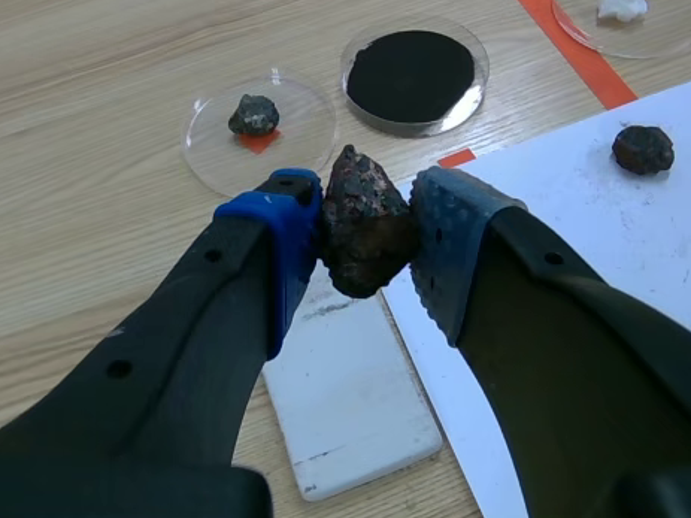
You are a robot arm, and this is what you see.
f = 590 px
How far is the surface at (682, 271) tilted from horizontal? 1 degree
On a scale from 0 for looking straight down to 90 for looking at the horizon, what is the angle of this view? 27 degrees
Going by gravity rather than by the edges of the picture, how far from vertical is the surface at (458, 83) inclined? 89 degrees
